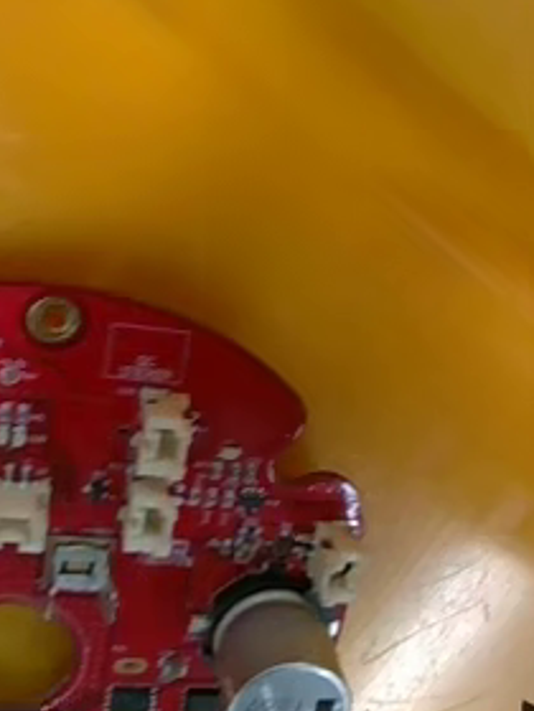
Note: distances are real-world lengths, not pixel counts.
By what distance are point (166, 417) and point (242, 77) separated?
46 millimetres

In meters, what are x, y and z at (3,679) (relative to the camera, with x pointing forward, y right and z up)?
(0.142, -0.036, -0.044)

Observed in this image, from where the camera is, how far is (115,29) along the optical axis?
0.125m

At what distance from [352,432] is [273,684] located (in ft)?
0.125

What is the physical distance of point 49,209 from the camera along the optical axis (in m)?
0.131

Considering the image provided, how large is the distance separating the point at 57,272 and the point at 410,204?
0.050 metres

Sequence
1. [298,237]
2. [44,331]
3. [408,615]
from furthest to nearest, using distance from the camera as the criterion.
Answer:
[408,615] > [298,237] > [44,331]

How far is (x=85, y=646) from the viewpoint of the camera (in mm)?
140

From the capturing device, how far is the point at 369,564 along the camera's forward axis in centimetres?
15.6

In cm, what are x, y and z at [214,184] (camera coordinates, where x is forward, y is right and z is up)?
(13.4, -0.7, 2.3)

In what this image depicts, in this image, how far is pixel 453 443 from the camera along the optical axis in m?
0.154

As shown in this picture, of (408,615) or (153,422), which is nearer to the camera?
(153,422)

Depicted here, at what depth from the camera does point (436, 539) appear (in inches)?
6.21

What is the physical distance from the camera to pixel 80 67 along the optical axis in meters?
0.126

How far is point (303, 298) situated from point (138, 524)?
0.039 metres

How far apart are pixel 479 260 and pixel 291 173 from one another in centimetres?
3.1

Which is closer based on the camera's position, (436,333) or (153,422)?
(153,422)

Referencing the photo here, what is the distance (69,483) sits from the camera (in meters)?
0.128

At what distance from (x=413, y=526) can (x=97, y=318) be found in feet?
0.210

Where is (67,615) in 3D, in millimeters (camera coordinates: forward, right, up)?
(137, -26, -34)

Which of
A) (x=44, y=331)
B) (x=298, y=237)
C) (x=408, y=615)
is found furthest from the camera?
(x=408, y=615)

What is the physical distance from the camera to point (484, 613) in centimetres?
16.3

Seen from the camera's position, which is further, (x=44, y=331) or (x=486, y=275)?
(x=486, y=275)
